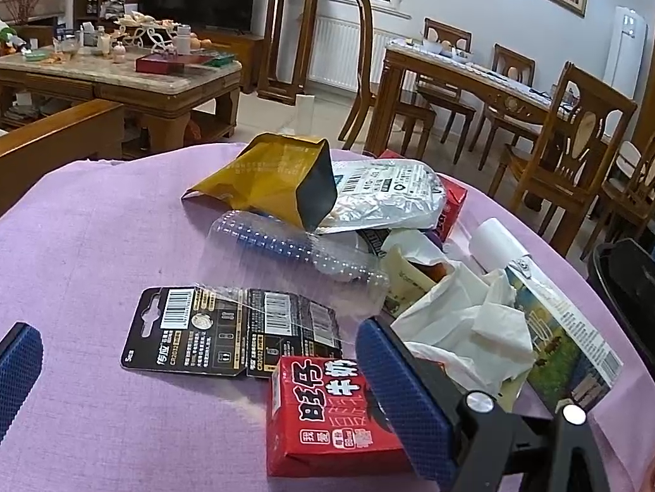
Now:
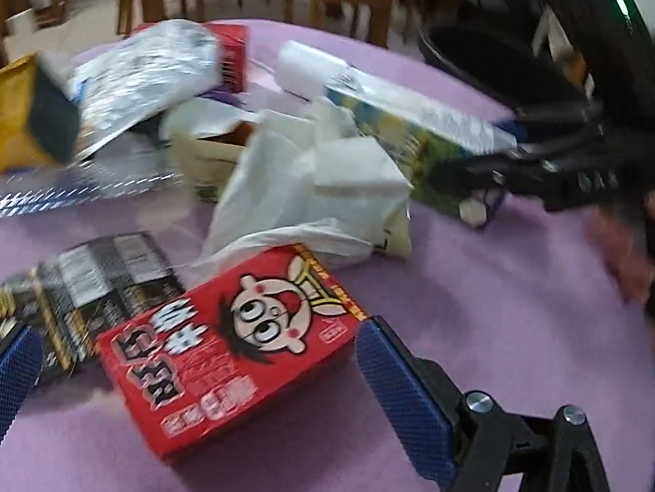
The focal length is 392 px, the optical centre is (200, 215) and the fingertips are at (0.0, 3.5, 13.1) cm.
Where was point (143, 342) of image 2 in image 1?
[313, 375]
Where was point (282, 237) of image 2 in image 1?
[435, 354]
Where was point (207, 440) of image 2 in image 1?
[315, 465]
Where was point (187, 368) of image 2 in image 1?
[334, 406]
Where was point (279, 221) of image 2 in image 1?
[437, 343]
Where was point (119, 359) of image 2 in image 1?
[292, 377]
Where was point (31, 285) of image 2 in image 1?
[235, 301]
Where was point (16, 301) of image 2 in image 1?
[217, 305]
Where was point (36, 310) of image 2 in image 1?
[232, 319]
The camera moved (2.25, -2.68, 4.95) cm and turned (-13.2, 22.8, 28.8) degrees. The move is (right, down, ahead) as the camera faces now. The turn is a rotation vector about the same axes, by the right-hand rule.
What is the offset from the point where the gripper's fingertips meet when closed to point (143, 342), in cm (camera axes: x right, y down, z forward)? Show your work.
In image 1: (313, 375)
Lens distortion: large, but it has little effect on this depth
Without the rotation = (313, 375) rotated by (13.2, -22.8, -28.8) degrees = (193, 245)
Parallax in y = 245 - 342 = -97 px
Pixels from centre = 245 - 215 = 30 px
Depth = (focal length * move down - pixels from centre * move ahead) / parallax = (392 * (-2.68) - 30 * 4.95) / (-97) = (-1050.56 - 148.5) / (-97) = -1199.06 / (-97) = 12.4 cm
Right of the camera ≈ -1.9 cm
Down from the camera ≈ 4.2 cm
Offset = (right, down, depth) - fingertips = (-1.9, 4.2, 12.4) - (0.0, 3.5, 13.1) = (-1.9, 0.7, -0.7) cm
Is that point where the fingertips would close? yes
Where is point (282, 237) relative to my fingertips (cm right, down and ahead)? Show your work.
In image 1: (435, 354)
Lens distortion: large, but it has little effect on this depth
Without the rotation = (435, 354) rotated by (13.2, -22.8, -28.8) degrees = (268, 176)
Parallax in y = 176 - 237 = -61 px
Pixels from centre = 176 - 215 = -39 px
Depth = (focal length * move down - pixels from centre * move ahead) / parallax = (392 * (-2.68) - (-39) * 4.95) / (-61) = (-1050.56 - (-193.05)) / (-61) = -857.51 / (-61) = 14.1 cm
Right of the camera = (x - centre x) * depth / focal length = (282 - 200) * 14.1 / 392 = 2.9 cm
Down from the camera = (y - centre y) * depth / focal length = (237 - 215) * 14.1 / 392 = 0.8 cm
Offset = (right, down, depth) - fingertips = (2.9, 0.8, 14.1) - (0.0, 3.5, 13.1) = (2.9, -2.7, 1.0) cm
Is that point where the fingertips would close? no
